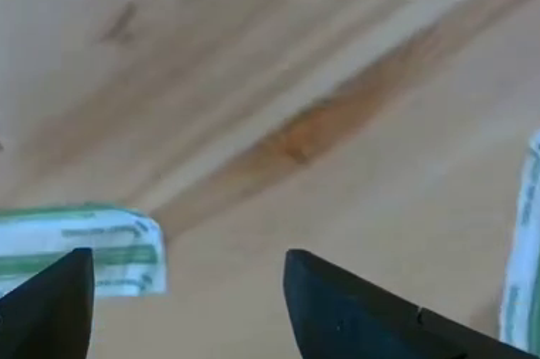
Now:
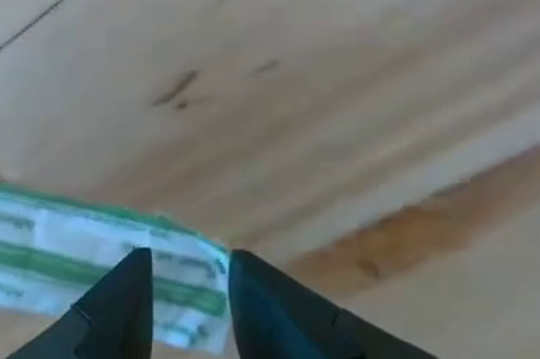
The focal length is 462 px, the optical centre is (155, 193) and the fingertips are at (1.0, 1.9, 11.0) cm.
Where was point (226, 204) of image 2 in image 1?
[176, 115]
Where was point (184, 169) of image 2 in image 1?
[135, 92]
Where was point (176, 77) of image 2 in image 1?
[117, 14]
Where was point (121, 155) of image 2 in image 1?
[81, 88]
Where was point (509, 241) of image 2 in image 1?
[398, 119]
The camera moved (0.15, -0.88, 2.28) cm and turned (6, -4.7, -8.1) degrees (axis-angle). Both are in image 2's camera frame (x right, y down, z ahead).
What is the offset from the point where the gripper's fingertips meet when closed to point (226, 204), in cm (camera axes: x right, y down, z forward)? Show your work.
Same point in image 1: (176, 115)
Lens distortion: small
With the camera's turn undone = (176, 115) rotated by (-6, 4.7, 8.1) degrees = (221, 170)
Disparity in y = 170 - 204 = -34 px
Pixels from centre = 170 - 193 = -23 px
Depth = (focal length * move down - pixels from centre * move ahead) / disparity = (462 * (-0.88) - (-23) * 2.28) / (-34) = (-406.56 - (-52.44)) / (-34) = -354.12 / (-34) = 10.4 cm
Right of the camera = (x - centre x) * depth / focal length = (226 - 155) * 10.4 / 462 = 1.6 cm
Down from the camera = (y - centre y) * depth / focal length = (204 - 193) * 10.4 / 462 = 0.2 cm
Offset = (right, down, depth) - fingertips = (1.6, 0.2, 10.4) - (1.0, 1.9, 11.0) = (0.6, -1.7, -0.6) cm
Between the fingers? maybe
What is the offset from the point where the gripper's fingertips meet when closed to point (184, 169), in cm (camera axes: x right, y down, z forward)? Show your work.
Same point in image 1: (135, 92)
Lens distortion: small
With the camera's turn undone = (135, 92) rotated by (-6, 4.7, 8.1) degrees = (184, 142)
Disparity in y = 142 - 169 = -27 px
Pixels from centre = 142 - 193 = -51 px
Depth = (focal length * move down - pixels from centre * move ahead) / disparity = (462 * (-0.88) - (-51) * 2.28) / (-27) = (-406.56 - (-116.28)) / (-27) = -290.28 / (-27) = 10.8 cm
Right of the camera = (x - centre x) * depth / focal length = (184 - 155) * 10.8 / 462 = 0.7 cm
Down from the camera = (y - centre y) * depth / focal length = (169 - 193) * 10.8 / 462 = -0.6 cm
Offset = (right, down, depth) - fingertips = (0.7, -0.6, 10.8) - (1.0, 1.9, 11.0) = (-0.3, -2.5, -0.2) cm
Between the fingers? no
